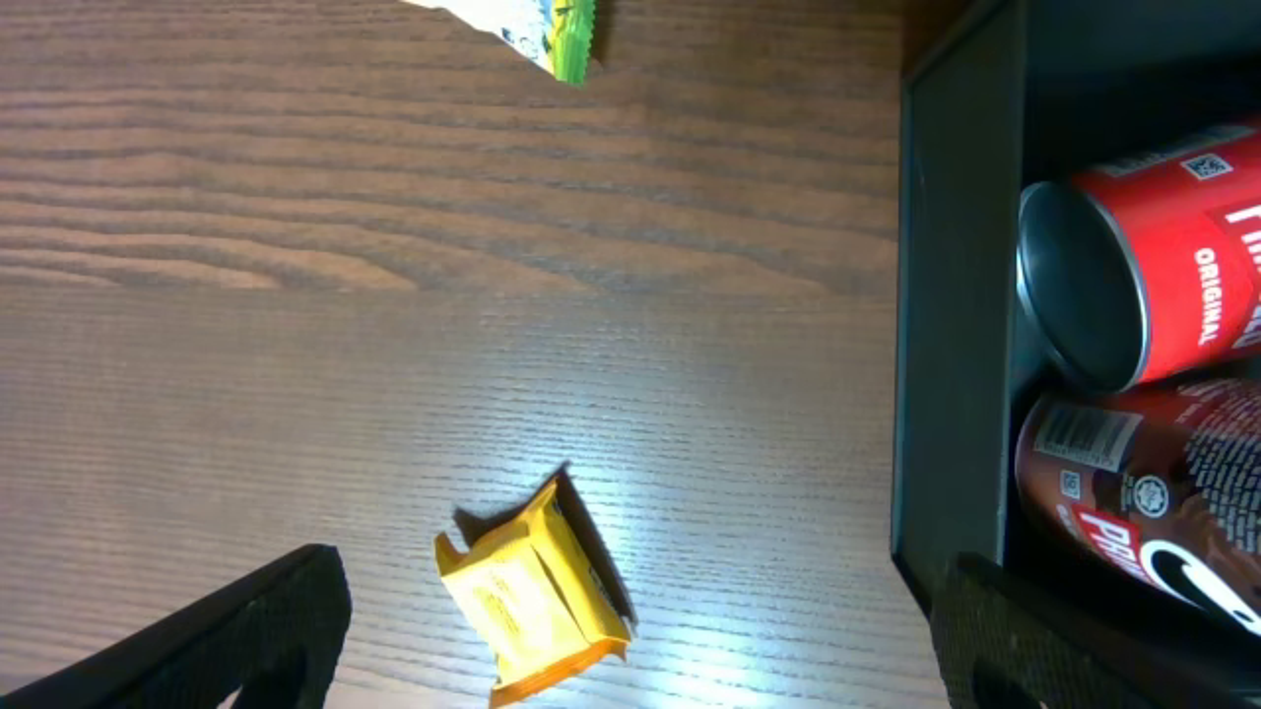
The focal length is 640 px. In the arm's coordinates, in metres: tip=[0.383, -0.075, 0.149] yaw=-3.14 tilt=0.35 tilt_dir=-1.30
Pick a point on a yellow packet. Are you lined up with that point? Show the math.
Yellow packet: at (532, 589)
Spot straight below the gripper: (671, 392)
Offset right in the image: about -0.050 m
Offset up in the image: about -0.074 m
Image right, in the arm's axes = (cos(yaw), sin(yaw)) = (cos(-3.14), sin(-3.14)) = (-1.000, -0.002)
Image up, in the arm's axes = (-sin(yaw), cos(yaw)) = (0.002, -1.000)
Move = offset right * image right + offset up * image up = -0.050 * (-1.000, -0.002) + (-0.074) * (0.002, -1.000) = (0.050, 0.074) m
Target = tip + move = (0.383, -0.075) + (0.050, 0.074) = (0.433, -0.001) m
Length of the move = sqrt(0.050^2 + 0.074^2) = 0.089 m
Lined up (within 0.02 m)? 0.089 >= 0.02, so no
